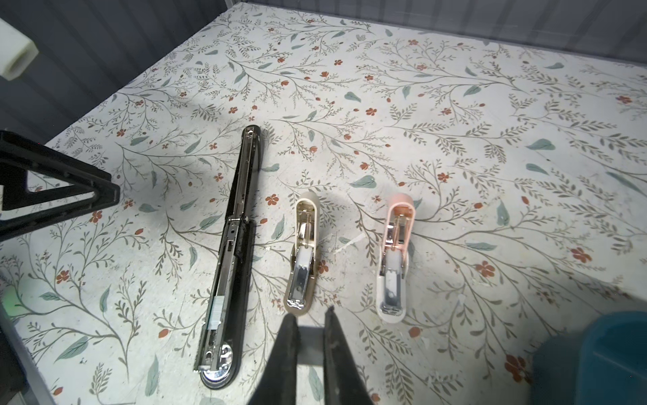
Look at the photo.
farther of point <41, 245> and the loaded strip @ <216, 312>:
Point <41, 245>.
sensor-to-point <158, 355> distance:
0.225 m.
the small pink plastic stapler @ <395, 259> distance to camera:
0.219 m.
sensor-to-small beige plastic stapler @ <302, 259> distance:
0.230 m.
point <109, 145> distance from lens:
0.395 m.
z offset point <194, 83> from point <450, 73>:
0.083 m.
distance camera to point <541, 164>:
0.273 m.
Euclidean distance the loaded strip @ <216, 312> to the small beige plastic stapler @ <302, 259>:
0.090 m.
